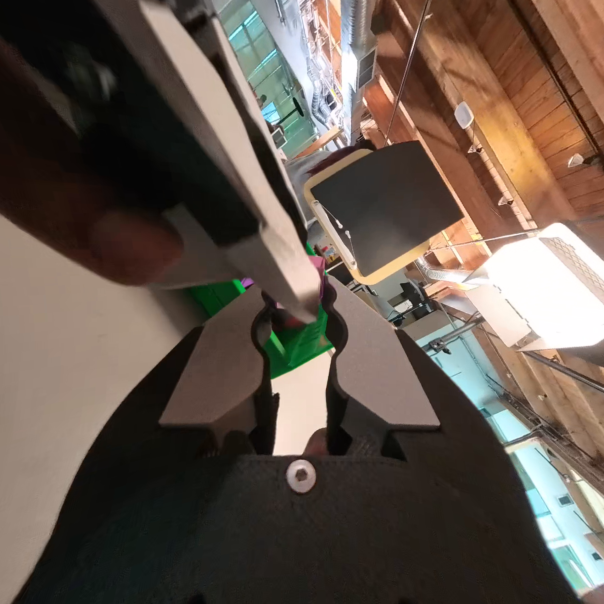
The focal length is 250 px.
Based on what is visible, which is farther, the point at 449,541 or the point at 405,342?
the point at 405,342

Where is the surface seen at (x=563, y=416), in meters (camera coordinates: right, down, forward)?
(4.937, 2.170, 4.783)

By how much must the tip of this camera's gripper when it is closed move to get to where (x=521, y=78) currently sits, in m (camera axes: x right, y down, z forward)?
(2.218, -2.248, 2.409)

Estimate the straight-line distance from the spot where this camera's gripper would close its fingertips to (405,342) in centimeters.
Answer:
7.9

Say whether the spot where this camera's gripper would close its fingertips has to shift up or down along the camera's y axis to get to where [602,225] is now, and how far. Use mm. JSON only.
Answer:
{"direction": "up", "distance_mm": 780}

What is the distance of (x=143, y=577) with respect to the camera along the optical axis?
0.127 ft

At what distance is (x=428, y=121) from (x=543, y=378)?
16.426 feet

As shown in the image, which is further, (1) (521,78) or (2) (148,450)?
(1) (521,78)

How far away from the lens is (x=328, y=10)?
14.221ft

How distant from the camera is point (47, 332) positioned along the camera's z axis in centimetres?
13.0

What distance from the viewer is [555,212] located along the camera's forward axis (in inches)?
113.31

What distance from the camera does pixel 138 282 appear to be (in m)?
0.070

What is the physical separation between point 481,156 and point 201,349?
4929mm

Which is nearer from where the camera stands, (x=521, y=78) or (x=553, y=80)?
(x=553, y=80)

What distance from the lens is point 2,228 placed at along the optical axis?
13.8 centimetres

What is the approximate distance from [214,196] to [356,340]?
64 mm

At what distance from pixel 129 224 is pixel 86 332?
12.5 cm

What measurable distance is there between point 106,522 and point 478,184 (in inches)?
204.09

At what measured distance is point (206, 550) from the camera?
0.042 m

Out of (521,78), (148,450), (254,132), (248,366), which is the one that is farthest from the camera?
(521,78)

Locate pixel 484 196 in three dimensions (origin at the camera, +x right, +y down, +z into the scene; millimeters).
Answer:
(2873, -1663, 3980)

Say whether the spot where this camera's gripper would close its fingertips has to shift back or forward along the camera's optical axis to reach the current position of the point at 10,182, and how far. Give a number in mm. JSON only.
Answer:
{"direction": "back", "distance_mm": 104}

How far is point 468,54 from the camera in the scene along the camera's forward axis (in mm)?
2800

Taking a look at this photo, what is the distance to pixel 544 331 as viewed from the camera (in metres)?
0.622

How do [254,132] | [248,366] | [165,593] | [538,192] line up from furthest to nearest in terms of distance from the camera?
1. [538,192]
2. [254,132]
3. [248,366]
4. [165,593]

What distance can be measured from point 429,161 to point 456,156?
4.237 metres

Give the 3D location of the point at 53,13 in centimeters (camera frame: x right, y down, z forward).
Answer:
(-3.1, -3.6, 3.2)
